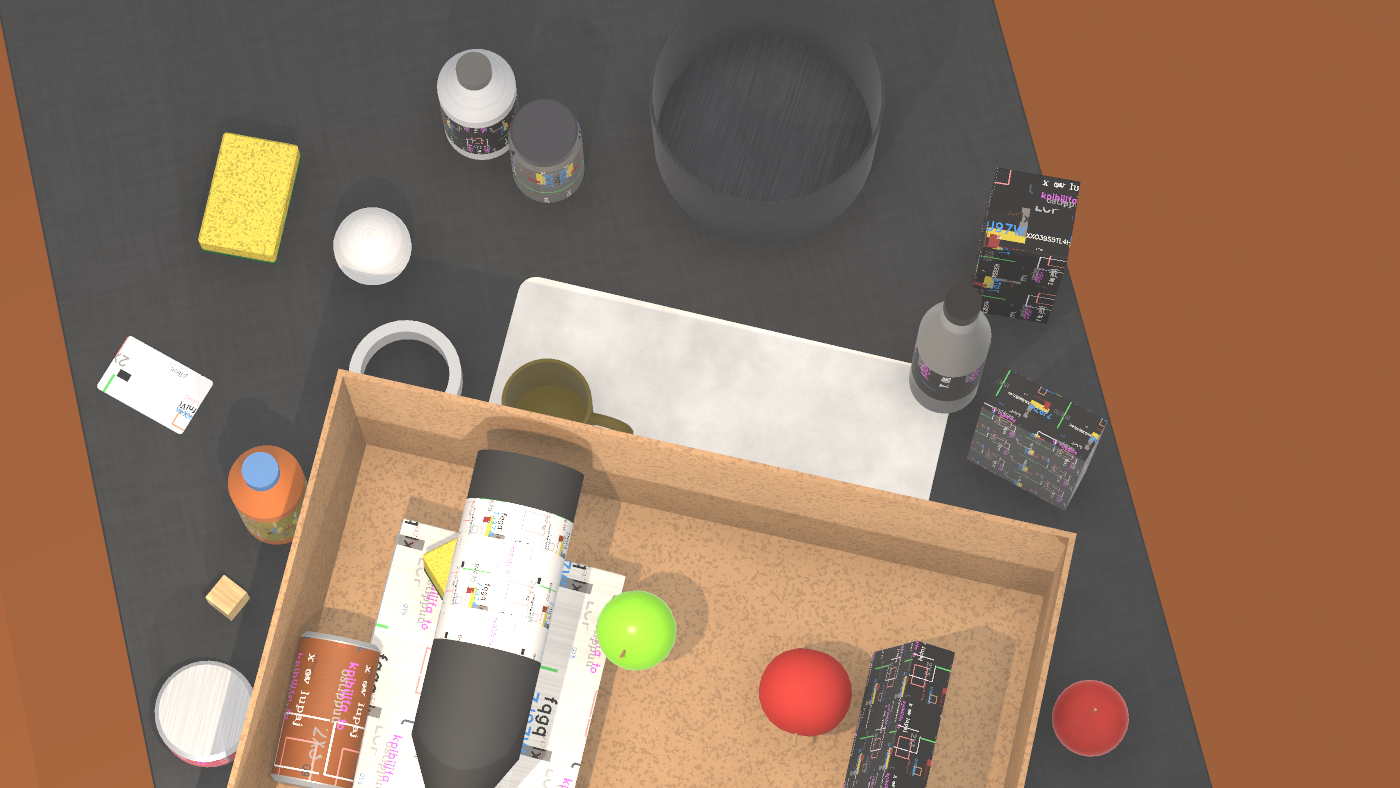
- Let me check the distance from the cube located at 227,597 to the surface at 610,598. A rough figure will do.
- Approx. 0.3 meters
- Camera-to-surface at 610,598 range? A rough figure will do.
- Approx. 3.0 meters
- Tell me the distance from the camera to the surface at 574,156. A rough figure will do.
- Approx. 3.1 meters
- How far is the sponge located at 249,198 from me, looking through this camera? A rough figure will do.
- Approx. 3.1 meters
